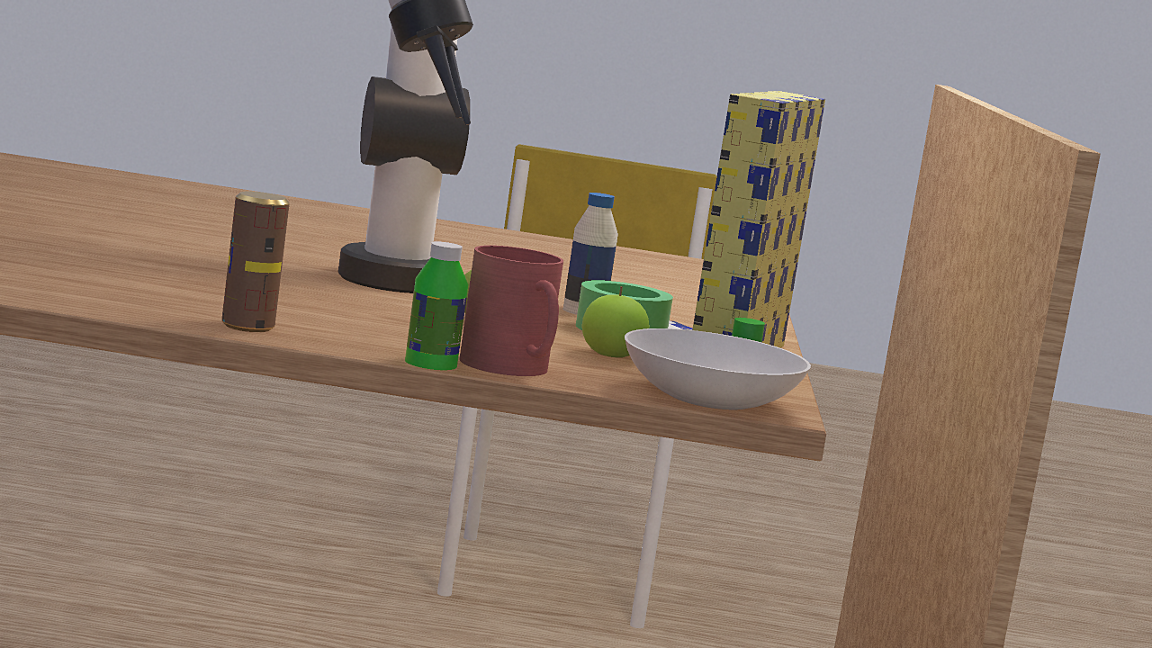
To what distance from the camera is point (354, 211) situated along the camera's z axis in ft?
9.265

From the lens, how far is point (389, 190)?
88.75 inches

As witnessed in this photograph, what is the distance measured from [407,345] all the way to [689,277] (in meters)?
0.845

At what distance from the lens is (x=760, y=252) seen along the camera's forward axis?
206.5cm

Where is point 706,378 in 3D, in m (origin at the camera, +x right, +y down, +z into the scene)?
(0.124, 0.052, 1.837)

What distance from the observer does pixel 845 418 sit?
5864 millimetres

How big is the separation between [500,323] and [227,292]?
0.907 feet

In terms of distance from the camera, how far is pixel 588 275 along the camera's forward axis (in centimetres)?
226.3

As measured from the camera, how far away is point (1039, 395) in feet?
6.011

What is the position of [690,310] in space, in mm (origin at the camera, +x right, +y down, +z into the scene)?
(143, -16, 2410)

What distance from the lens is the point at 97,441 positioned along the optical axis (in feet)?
14.627

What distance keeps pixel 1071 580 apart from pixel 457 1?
298.9cm

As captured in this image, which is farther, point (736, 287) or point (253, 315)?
point (736, 287)

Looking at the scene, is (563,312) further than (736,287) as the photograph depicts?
Yes

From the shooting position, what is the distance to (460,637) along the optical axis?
355.4 centimetres

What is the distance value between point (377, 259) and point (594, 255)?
9.91 inches

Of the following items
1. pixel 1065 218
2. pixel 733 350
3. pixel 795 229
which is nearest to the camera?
pixel 1065 218
